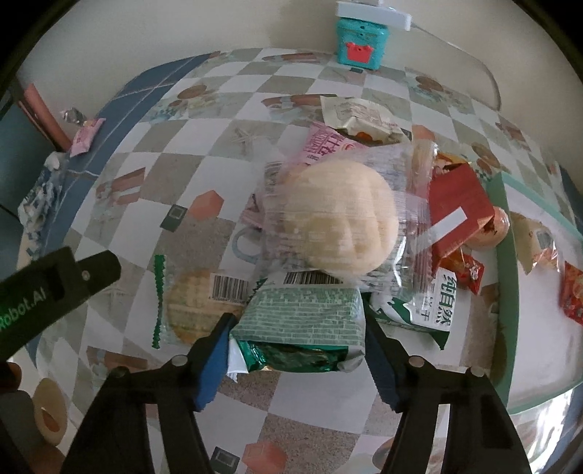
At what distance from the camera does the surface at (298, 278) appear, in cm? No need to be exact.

Approximately 12 centimeters

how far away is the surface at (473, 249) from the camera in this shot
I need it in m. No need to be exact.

Approximately 0.15 meters

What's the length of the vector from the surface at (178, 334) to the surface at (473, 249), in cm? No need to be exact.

Approximately 24 centimeters

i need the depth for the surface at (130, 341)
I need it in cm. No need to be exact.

Approximately 14 centimeters

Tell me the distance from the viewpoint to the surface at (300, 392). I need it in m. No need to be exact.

Approximately 0.13 meters

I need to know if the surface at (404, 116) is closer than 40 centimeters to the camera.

Yes

